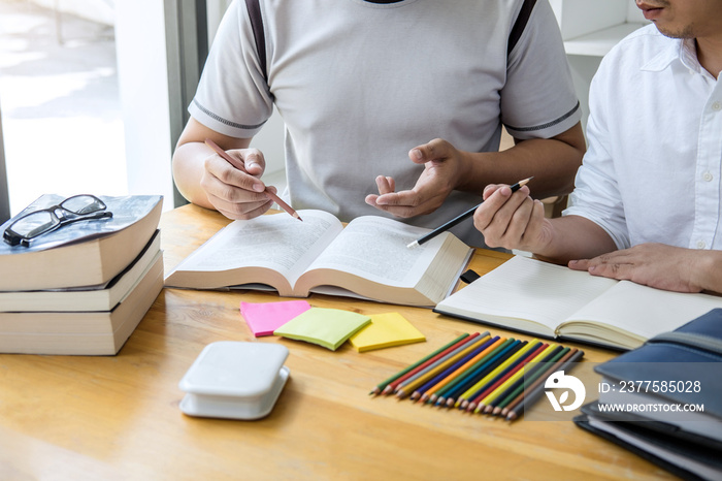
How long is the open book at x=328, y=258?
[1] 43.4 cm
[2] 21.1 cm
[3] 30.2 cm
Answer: 3
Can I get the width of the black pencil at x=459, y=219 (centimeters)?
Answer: 0.7 cm
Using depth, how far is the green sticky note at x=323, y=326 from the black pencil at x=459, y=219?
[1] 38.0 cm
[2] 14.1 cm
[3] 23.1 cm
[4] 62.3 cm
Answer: 3
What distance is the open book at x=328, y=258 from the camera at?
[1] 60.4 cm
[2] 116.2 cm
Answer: 2
